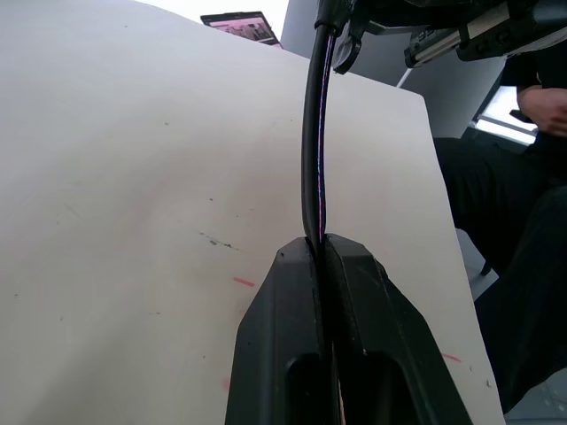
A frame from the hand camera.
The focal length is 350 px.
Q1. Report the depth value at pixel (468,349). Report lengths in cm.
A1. It's about 18.9 cm away.

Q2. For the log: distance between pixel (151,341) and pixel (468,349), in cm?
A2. About 16.0 cm apart.

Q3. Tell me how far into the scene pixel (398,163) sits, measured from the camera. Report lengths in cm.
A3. Roughly 35.2 cm.

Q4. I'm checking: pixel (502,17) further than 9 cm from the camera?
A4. yes

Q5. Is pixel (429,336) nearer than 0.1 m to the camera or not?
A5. yes

